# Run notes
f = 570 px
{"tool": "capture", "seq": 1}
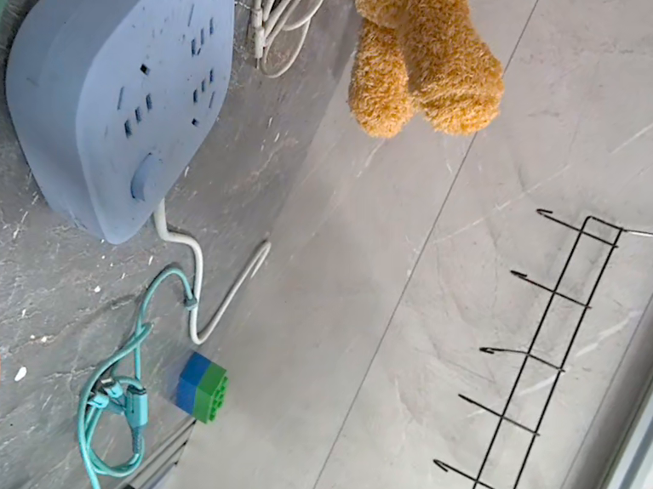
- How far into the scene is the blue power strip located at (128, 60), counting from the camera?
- 16.4 centimetres
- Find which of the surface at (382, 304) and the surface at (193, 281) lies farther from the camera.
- the surface at (382, 304)
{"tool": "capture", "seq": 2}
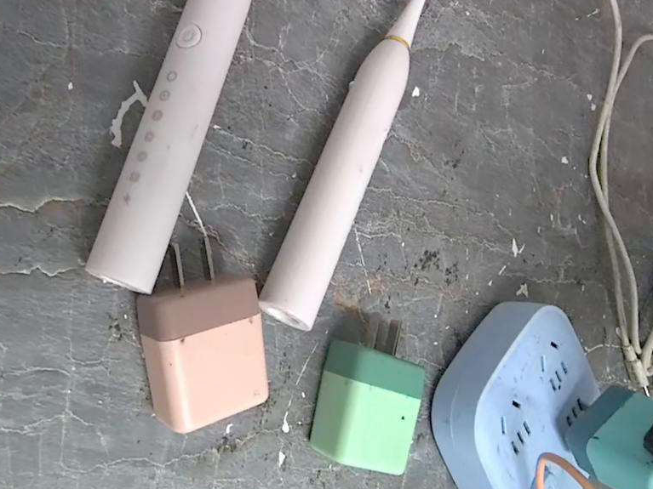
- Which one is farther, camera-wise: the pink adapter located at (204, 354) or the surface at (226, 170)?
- the surface at (226, 170)
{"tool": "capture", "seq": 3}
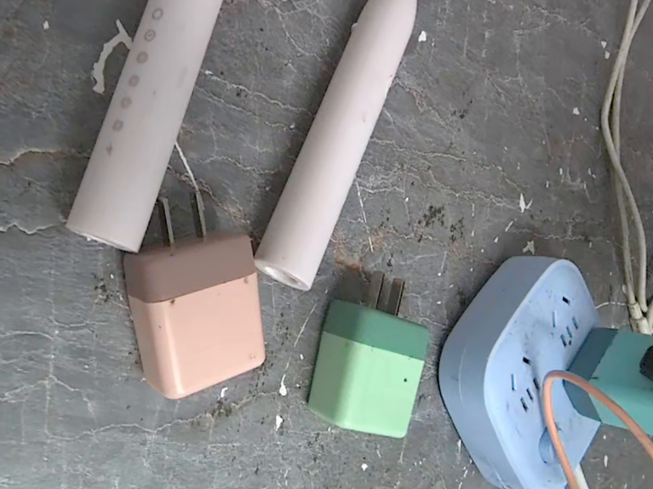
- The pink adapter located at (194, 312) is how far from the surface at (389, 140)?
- 13.4 centimetres
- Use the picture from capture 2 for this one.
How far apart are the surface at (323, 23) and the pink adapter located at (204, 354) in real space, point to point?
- 15.7 centimetres
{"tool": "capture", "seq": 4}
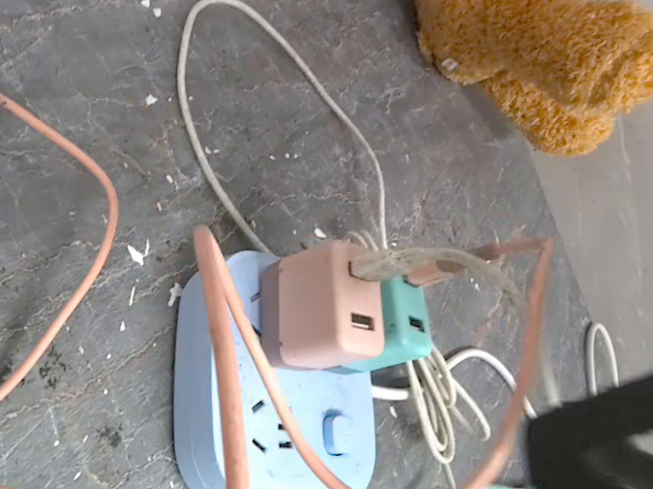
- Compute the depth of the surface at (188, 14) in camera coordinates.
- 30.3 centimetres
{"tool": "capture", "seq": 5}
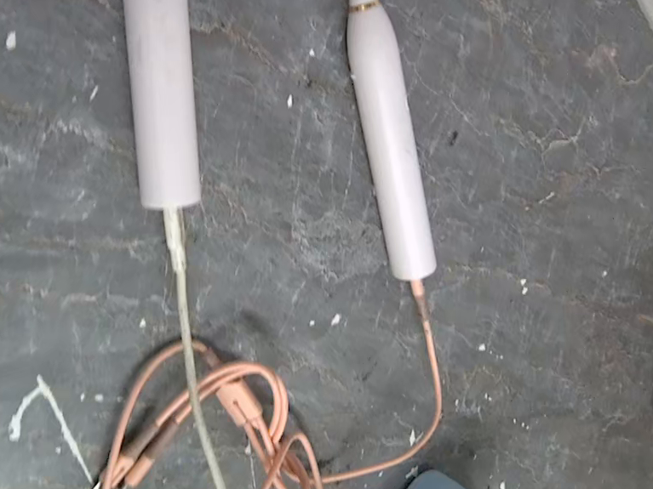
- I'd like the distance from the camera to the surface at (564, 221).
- 44.0 centimetres
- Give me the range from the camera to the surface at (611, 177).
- 47.1 centimetres
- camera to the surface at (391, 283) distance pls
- 33.9 centimetres
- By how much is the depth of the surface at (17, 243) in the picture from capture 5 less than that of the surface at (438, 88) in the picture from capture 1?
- 28.5 centimetres
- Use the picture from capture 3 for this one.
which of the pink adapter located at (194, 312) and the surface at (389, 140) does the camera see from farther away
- the surface at (389, 140)
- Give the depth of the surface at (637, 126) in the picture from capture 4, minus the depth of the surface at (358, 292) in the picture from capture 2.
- 35.3 centimetres
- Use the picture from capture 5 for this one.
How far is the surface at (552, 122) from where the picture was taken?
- 40.7 centimetres
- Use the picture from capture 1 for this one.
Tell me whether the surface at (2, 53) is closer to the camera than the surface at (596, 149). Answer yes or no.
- yes
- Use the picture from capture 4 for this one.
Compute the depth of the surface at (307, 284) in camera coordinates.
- 22.0 centimetres
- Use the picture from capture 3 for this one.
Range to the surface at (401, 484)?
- 28.6 centimetres
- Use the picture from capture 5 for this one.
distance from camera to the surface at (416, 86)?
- 31.9 centimetres
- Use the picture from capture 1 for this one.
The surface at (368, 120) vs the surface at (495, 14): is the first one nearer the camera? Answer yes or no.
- yes
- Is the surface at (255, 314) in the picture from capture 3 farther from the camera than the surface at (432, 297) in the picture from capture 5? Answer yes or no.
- no
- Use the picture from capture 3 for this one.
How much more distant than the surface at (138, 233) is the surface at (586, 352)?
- 14.2 centimetres
